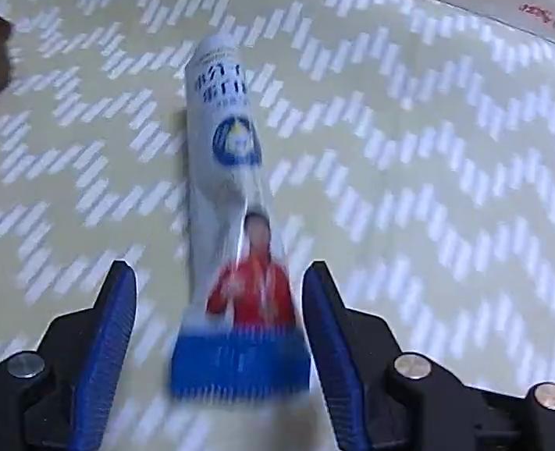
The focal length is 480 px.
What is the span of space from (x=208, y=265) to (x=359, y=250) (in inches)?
2.17

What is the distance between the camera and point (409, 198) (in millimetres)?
177

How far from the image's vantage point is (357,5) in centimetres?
21.0

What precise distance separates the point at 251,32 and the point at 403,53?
7.2cm

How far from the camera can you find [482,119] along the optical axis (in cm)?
19.3

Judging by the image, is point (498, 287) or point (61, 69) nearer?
point (498, 287)

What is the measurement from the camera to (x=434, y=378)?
7.9 centimetres

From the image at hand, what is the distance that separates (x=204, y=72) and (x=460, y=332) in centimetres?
12.8

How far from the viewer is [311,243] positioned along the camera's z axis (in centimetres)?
16.6

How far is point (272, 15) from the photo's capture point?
0.212 metres

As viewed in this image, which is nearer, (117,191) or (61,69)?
(117,191)

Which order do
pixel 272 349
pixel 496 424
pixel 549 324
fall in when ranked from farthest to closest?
1. pixel 549 324
2. pixel 272 349
3. pixel 496 424

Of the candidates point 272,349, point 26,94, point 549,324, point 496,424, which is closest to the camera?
point 496,424

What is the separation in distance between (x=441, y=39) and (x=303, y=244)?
0.399ft

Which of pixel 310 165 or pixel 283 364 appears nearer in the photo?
pixel 283 364

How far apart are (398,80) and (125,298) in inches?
5.95

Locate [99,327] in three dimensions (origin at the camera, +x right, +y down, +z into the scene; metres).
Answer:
(-0.035, 0.021, 0.090)

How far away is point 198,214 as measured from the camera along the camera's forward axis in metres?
0.151

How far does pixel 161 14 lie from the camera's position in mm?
217

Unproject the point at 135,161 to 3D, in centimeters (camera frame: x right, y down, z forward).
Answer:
(-5.4, -2.4, 17.8)

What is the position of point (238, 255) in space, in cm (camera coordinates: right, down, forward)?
(-1.1, 0.9, 13.6)

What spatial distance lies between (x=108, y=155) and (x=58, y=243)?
0.042m

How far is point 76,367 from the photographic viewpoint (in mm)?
79
